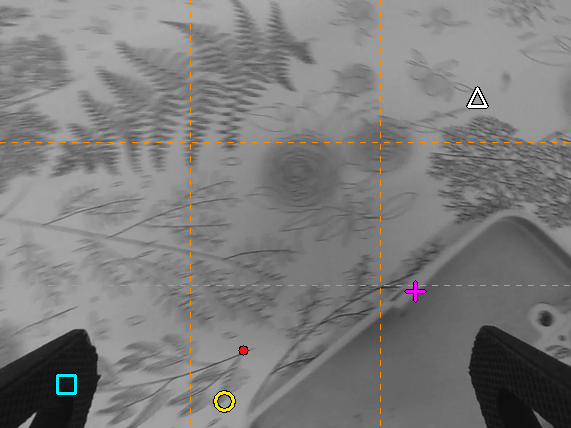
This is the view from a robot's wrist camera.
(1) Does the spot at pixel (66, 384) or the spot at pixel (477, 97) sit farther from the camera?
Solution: The spot at pixel (477, 97), by depth.
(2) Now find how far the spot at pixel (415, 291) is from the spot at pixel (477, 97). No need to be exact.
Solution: I'd say 10 cm.
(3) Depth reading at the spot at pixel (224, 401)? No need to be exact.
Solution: Estimated at 16 cm.
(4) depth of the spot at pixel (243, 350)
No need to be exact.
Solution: 17 cm from the camera.
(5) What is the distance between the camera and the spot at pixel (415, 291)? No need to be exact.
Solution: Roughly 16 cm.
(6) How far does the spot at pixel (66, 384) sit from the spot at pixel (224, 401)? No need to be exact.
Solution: Approximately 9 cm.
